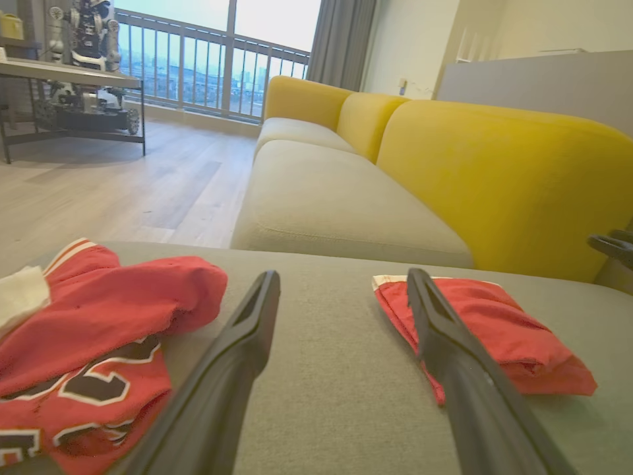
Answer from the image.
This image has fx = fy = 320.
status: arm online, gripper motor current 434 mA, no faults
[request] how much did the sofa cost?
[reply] I can't tell the sofa's price from a photo.
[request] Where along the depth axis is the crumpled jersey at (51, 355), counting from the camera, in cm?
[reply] 21.1 cm
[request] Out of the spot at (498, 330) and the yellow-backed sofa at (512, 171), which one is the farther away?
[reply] the yellow-backed sofa
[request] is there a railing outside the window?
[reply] Yes, there's a railing outside the window.
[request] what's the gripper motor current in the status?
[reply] The gripper motor current is 434 mA.
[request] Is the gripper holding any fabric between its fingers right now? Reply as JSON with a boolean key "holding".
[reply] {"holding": false}
